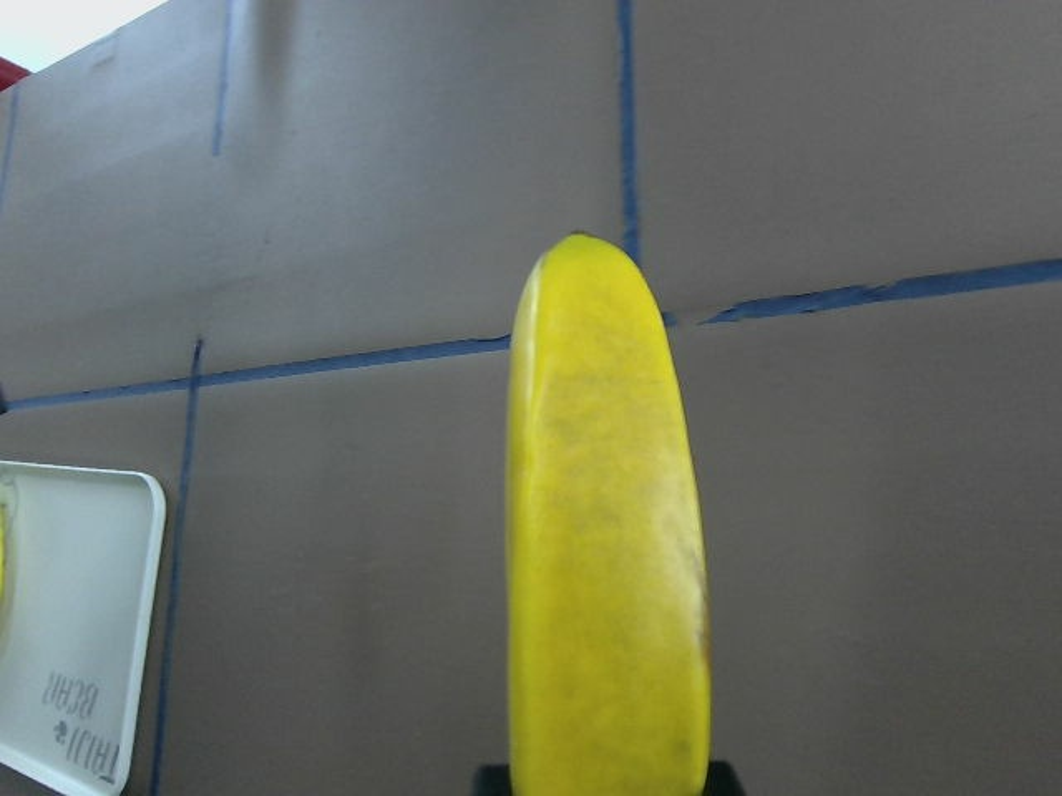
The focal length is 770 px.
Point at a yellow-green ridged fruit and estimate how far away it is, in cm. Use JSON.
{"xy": [609, 692], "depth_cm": 11.1}
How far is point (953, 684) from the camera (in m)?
0.333
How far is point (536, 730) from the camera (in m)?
0.113
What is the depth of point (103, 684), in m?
0.637
